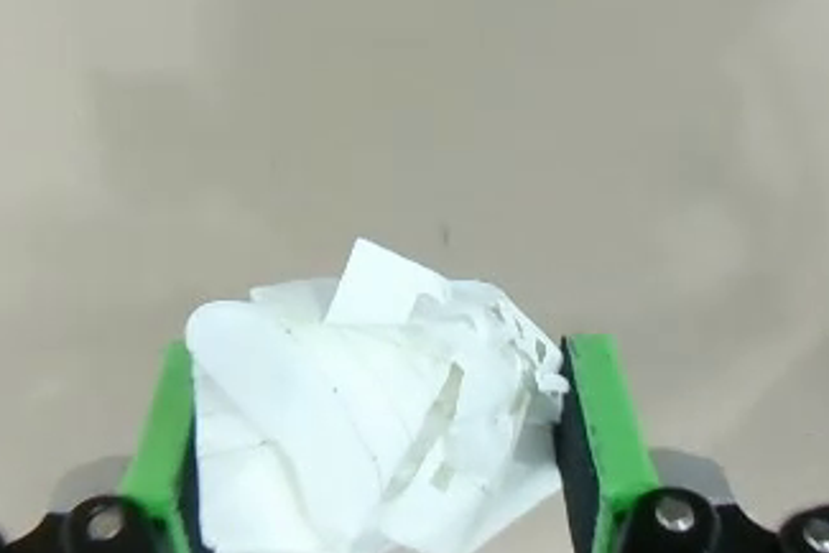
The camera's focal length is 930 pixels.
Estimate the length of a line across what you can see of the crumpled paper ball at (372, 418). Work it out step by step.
Physical size ≈ 4.3 cm
Endpoints: (335, 282), (410, 552)
Apparent size = √((410 - 335)² + (552 - 282)²) = 280 px
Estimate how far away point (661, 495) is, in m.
0.104
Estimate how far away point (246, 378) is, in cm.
12.9
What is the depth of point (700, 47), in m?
0.200
